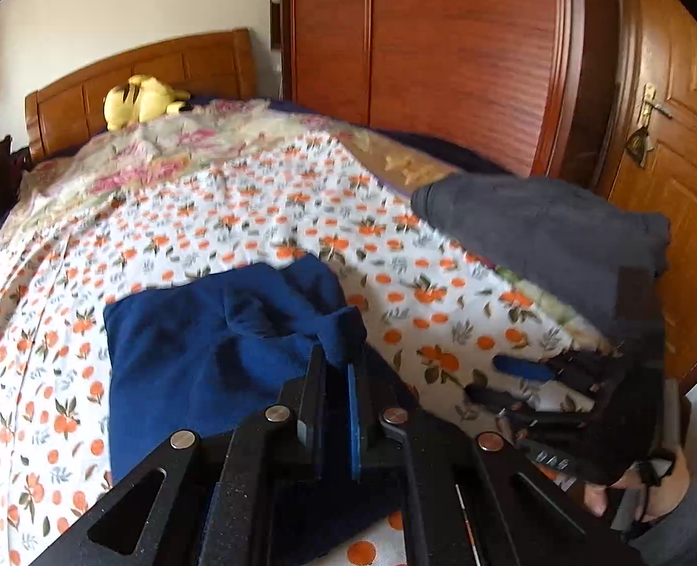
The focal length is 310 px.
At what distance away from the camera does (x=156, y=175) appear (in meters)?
0.69

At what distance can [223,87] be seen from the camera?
54.27 inches

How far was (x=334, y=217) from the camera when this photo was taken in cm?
49.4

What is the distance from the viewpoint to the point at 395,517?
0.557ft

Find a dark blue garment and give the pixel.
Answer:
(206, 349)

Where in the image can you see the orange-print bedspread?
(246, 214)

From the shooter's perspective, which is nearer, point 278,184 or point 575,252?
point 575,252

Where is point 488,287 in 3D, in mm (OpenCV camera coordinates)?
(176, 6, 357)

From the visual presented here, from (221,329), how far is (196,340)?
0.086ft

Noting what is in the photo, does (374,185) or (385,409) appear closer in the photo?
(385,409)

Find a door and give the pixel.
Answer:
(685, 144)

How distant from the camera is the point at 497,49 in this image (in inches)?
19.24

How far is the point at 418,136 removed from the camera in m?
0.71

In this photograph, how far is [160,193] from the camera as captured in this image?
0.60 meters

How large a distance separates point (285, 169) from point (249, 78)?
4.259 ft

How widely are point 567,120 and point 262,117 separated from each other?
99.3 cm

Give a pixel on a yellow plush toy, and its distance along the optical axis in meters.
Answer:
(141,97), 1.038 meters

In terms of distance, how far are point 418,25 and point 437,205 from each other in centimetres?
65.6

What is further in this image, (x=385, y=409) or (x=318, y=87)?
(x=318, y=87)

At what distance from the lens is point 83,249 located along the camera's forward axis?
0.43 meters

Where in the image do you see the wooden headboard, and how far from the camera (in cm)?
(147,65), 104.8 cm

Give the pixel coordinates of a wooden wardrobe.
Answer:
(445,45)

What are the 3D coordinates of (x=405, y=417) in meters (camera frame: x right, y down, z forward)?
(0.015, 0.036, 0.076)
